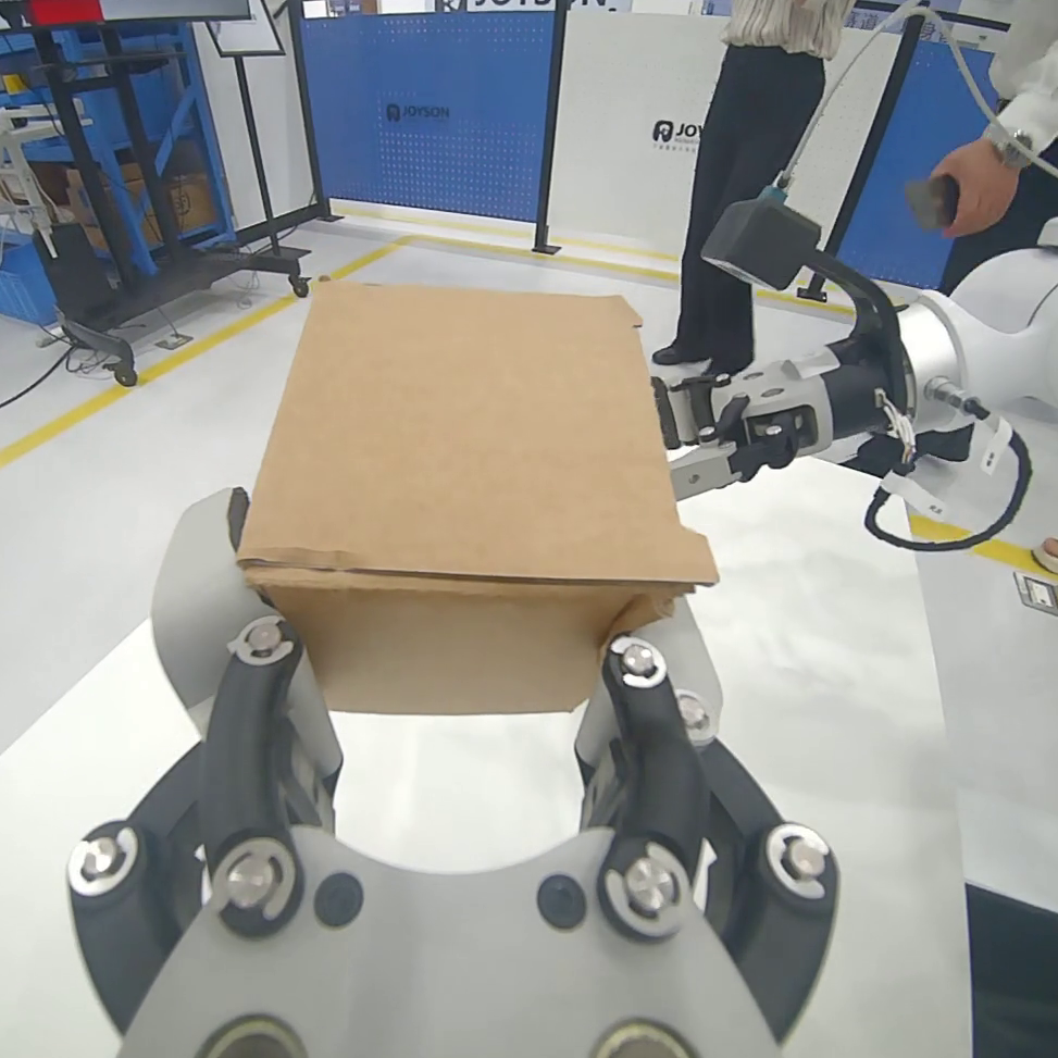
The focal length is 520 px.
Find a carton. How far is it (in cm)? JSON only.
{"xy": [465, 440], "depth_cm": 10.1}
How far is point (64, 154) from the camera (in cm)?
212.5
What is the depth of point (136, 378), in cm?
184.9
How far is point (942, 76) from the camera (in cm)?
179.6
